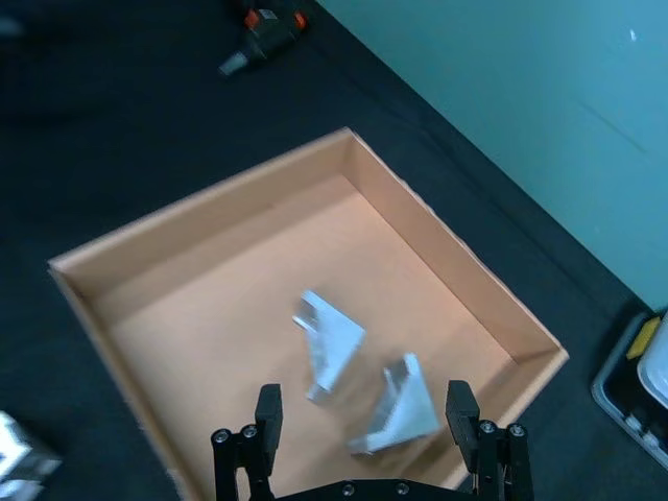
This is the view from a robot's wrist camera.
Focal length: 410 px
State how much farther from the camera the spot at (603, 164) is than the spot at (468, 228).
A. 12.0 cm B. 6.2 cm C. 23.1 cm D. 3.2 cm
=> C.
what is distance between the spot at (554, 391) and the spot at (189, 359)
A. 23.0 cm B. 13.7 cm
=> A.
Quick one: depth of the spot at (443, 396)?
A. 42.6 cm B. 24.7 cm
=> B.
